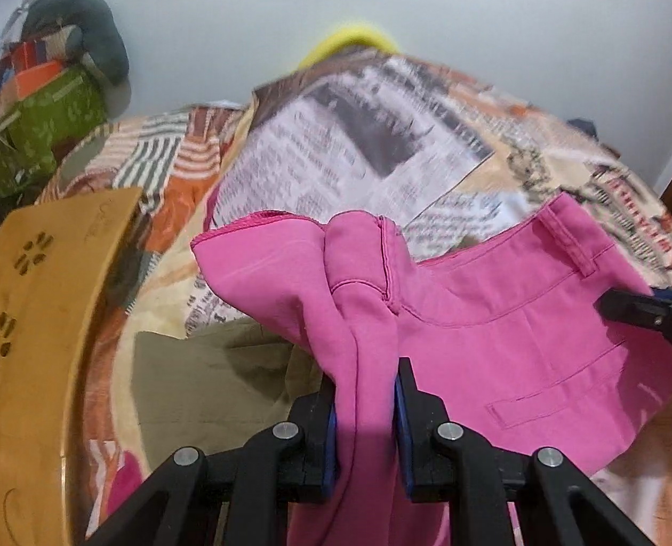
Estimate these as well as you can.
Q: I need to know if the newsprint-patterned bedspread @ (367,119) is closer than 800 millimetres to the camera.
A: Yes.
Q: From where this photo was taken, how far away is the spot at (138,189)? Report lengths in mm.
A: 399 millimetres.
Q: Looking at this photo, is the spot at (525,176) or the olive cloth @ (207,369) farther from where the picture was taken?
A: The spot at (525,176).
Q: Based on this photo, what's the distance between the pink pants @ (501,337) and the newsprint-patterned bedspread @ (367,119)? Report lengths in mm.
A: 302 millimetres.
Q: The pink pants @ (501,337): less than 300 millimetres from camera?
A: Yes.
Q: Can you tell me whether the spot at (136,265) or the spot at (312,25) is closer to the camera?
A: The spot at (136,265).
